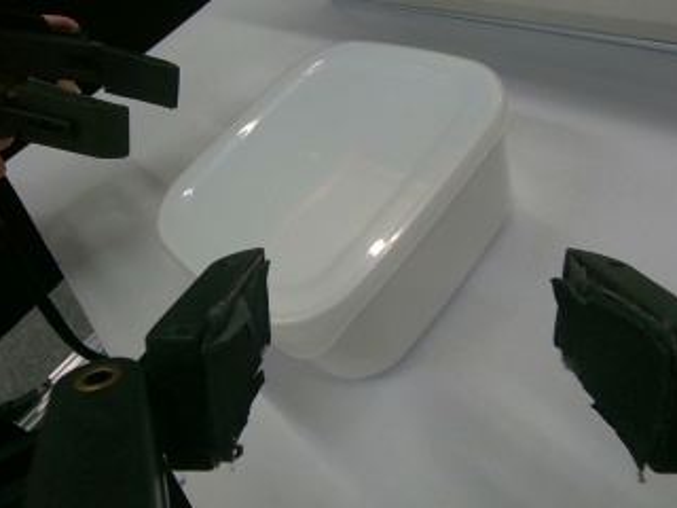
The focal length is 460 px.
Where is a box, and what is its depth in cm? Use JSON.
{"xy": [350, 202], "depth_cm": 15.5}
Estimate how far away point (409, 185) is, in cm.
15.0
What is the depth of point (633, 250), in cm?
17.8
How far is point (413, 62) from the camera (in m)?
0.183
